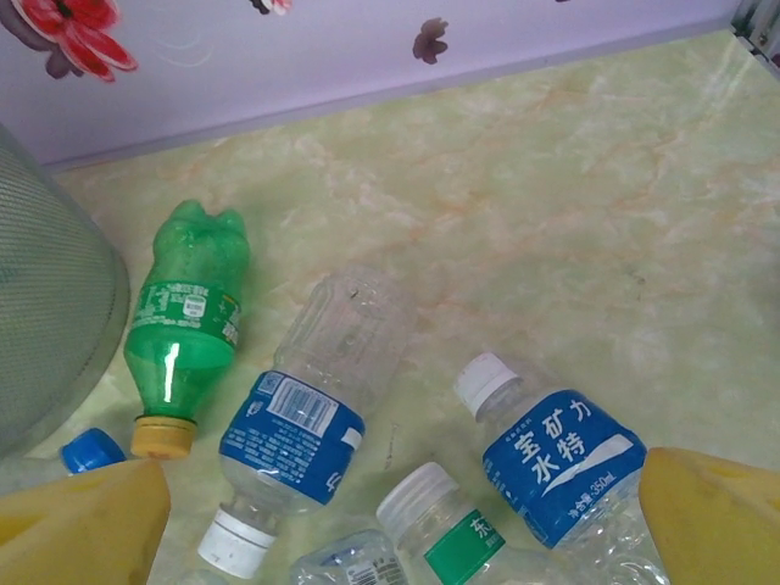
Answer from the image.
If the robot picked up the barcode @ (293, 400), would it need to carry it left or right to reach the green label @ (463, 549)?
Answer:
right
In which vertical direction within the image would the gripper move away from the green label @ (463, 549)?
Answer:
up
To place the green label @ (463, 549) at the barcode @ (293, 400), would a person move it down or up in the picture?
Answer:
up
